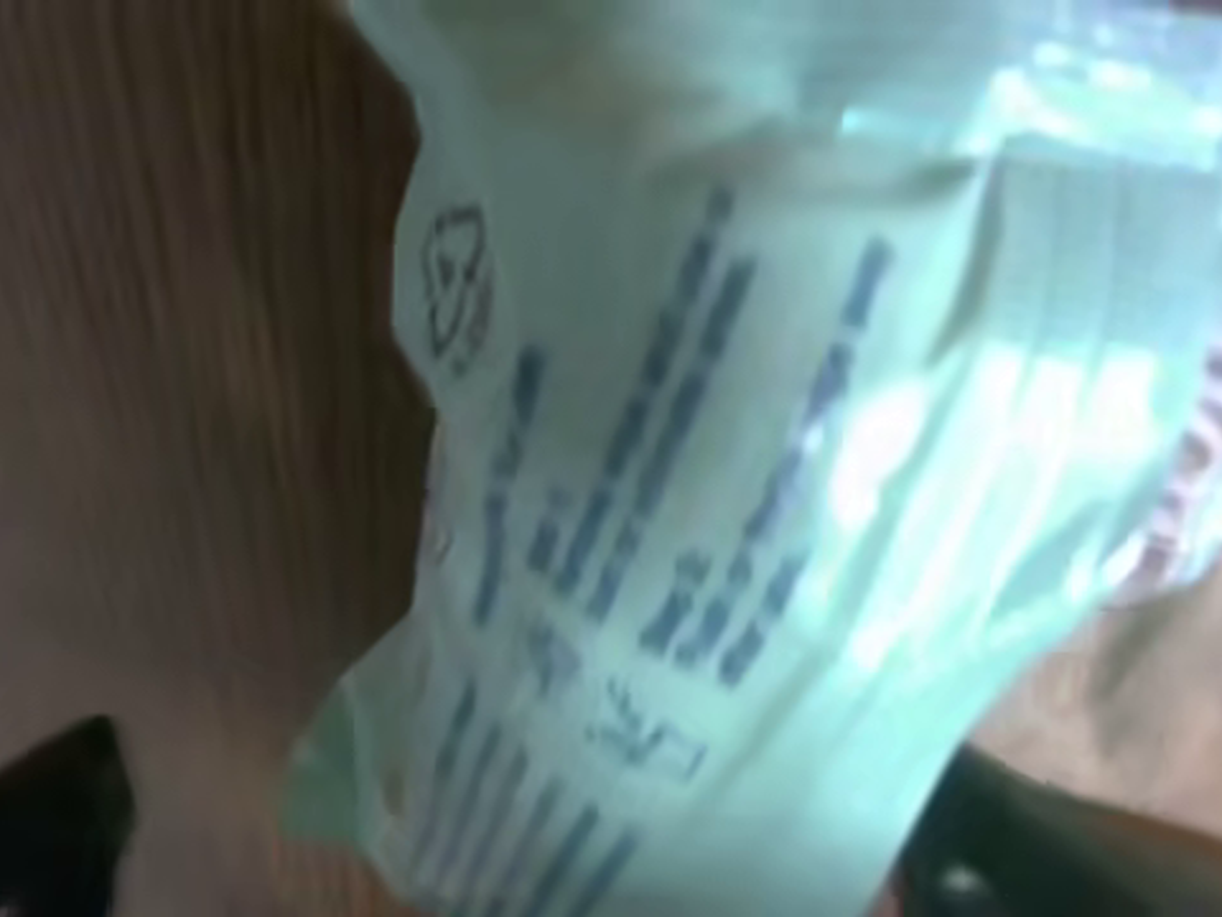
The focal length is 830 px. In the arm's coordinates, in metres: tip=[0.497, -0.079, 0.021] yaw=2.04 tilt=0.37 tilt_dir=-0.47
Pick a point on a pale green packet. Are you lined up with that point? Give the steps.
Pale green packet: pixel (808, 233)
Going straight down, the gripper lands at: (566, 598)
Offset right in the picture ≈ 0.020 m
Offset up in the picture ≈ 0.070 m
Picture right, in the arm's axes = (cos(yaw), sin(yaw)) = (cos(2.04), sin(2.04)) = (-0.452, 0.892)
Picture up, in the arm's axes = (-sin(yaw), cos(yaw)) = (-0.892, -0.452)
Move = offset right × picture right + offset up × picture up = 0.020 × (-0.452, 0.892) + 0.070 × (-0.892, -0.452) = (-0.071, -0.014) m
Goal = tip + move = (0.497, -0.079) + (-0.071, -0.014) = (0.426, -0.093) m
Length of the move = √((-0.071)² + (-0.014)²) = 0.072 m
Lined up (within 0.02 m)? 0.072 ≥ 0.02, so no
